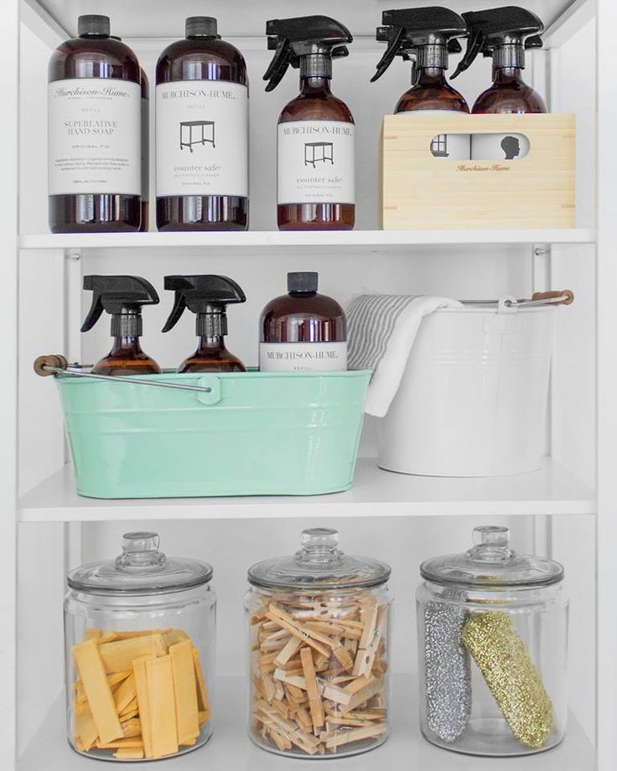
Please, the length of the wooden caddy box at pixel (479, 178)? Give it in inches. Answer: I make the wooden caddy box at pixel (479, 178) about 8 in.
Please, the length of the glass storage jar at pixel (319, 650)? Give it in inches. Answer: I make the glass storage jar at pixel (319, 650) about 10 in.
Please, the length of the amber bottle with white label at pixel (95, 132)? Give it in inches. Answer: I make the amber bottle with white label at pixel (95, 132) about 9 in.
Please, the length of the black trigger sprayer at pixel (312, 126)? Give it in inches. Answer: I make the black trigger sprayer at pixel (312, 126) about 9 in.
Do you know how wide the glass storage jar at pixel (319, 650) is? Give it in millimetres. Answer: Probably around 152 mm.
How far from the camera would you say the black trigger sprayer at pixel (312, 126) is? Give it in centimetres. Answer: About 160 cm.
